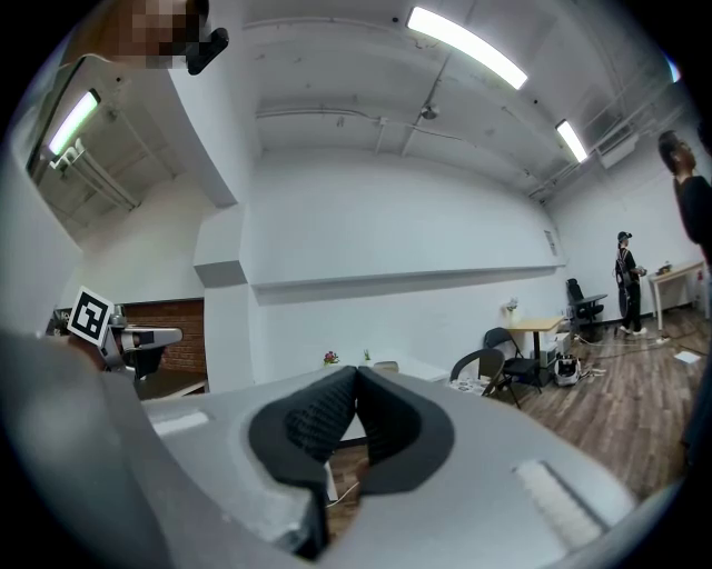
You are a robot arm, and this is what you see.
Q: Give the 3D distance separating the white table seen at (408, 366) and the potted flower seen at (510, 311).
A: 1.632 m
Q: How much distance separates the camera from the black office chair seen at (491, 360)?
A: 1.231 m
